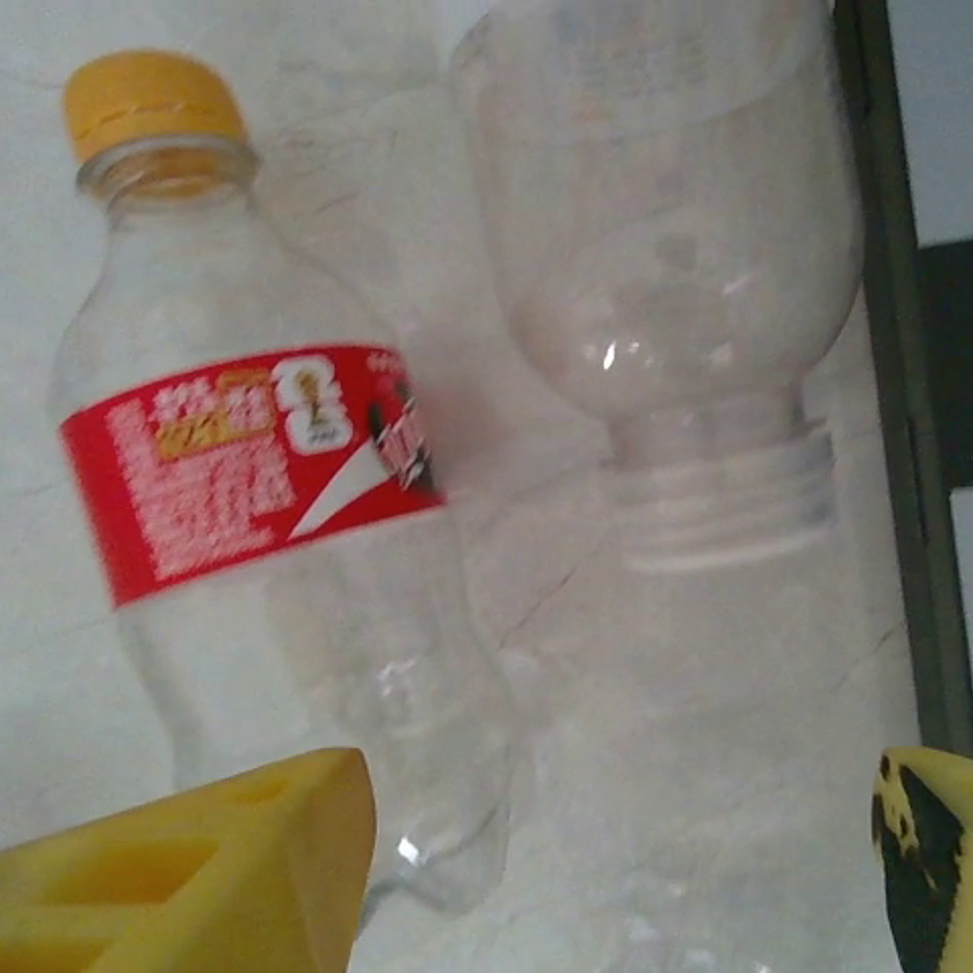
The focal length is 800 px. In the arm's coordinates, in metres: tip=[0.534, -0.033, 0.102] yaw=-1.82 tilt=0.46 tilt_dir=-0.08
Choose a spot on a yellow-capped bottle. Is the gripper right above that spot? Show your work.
Yellow-capped bottle: at (234, 404)
Going straight down, the gripper lands at: (652, 647)
Offset right in the image ≈ -0.062 m
Offset up in the image ≈ 0.049 m
Image right, in the arm's axes = (cos(yaw), sin(yaw)) = (cos(-1.82), sin(-1.82)) = (-0.247, -0.969)
Image up, in the arm's axes = (-sin(yaw), cos(yaw)) = (0.969, -0.247)
Move = offset right × image right + offset up × image up = -0.062 × (-0.247, -0.969) + 0.049 × (0.969, -0.247) = (0.063, 0.048) m
New position = tip + move = (0.534, -0.033) + (0.063, 0.048) = (0.597, 0.015) m
Length of the move = √(0.063² + 0.048²) = 0.079 m
Lined up (within 0.02 m)? 0.079 ≥ 0.02, so no
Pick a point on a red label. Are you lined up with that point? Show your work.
Red label: at (228, 465)
Going straight down, the gripper lands at: (652, 647)
Offset right in the image ≈ -0.063 m
Offset up in the image ≈ 0.040 m
Image right, in the arm's axes = (cos(yaw), sin(yaw)) = (cos(-1.82), sin(-1.82)) = (-0.247, -0.969)
Image up, in the arm's axes = (-sin(yaw), cos(yaw)) = (0.969, -0.247)
Move = offset right × image right + offset up × image up = -0.063 × (-0.247, -0.969) + 0.040 × (0.969, -0.247) = (0.054, 0.051) m
New position = tip + move = (0.534, -0.033) + (0.054, 0.051) = (0.588, 0.018) m
Length of the move = √(0.054² + 0.051²) = 0.074 m
Lined up (within 0.02 m)? 0.074 ≥ 0.02, so no
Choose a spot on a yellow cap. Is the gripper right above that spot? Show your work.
Yellow cap: at (124, 96)
Going straight down, the gripper lands at: (652, 647)
Offset right in the image ≈ -0.090 m
Offset up in the image ≈ 0.105 m
Image right, in the arm's axes = (cos(yaw), sin(yaw)) = (cos(-1.82), sin(-1.82)) = (-0.247, -0.969)
Image up, in the arm's axes = (-sin(yaw), cos(yaw)) = (0.969, -0.247)
Move = offset right × image right + offset up × image up = -0.090 × (-0.247, -0.969) + 0.105 × (0.969, -0.247) = (0.124, 0.061) m
New position = tip + move = (0.534, -0.033) + (0.124, 0.061) = (0.658, 0.028) m
Length of the move = √(0.124² + 0.061²) = 0.138 m
Lined up (within 0.02 m)? 0.138 ≥ 0.02, so no
